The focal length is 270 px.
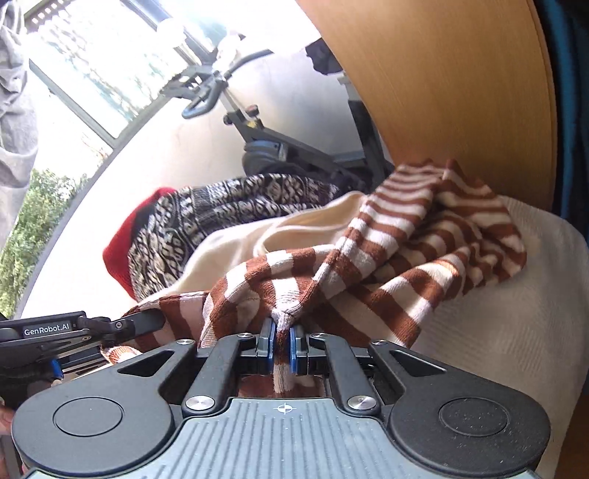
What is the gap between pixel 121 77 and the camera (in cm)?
110.5

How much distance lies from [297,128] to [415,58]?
117.1 cm

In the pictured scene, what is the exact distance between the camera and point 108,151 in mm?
1191

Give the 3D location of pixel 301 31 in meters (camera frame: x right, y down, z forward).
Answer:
(0.050, -0.551, 0.513)

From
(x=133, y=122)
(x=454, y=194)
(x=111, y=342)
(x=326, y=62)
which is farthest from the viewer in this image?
(x=133, y=122)

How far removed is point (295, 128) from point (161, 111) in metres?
0.74

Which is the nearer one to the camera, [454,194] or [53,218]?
[454,194]

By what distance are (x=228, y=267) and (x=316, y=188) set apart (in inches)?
9.99

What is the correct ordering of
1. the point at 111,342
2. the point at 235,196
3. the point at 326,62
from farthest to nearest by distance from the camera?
the point at 326,62 > the point at 235,196 > the point at 111,342

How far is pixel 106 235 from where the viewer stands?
3.877ft

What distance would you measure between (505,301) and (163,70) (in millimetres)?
1802

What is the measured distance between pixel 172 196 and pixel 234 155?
3.982 ft

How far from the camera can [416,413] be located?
49mm

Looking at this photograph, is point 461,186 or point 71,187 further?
point 71,187

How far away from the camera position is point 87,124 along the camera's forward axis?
1.07 meters

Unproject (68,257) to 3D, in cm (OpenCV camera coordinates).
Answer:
(-104.8, 1.0, 106.5)

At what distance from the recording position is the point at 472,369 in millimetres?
180

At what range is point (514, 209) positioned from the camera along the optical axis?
0.779ft

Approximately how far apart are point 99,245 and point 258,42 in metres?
1.15

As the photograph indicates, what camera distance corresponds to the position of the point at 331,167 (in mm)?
1030

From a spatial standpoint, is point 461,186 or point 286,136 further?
point 286,136

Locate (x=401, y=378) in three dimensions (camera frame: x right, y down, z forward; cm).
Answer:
(3.2, 3.3, 6.3)

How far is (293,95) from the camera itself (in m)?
1.20
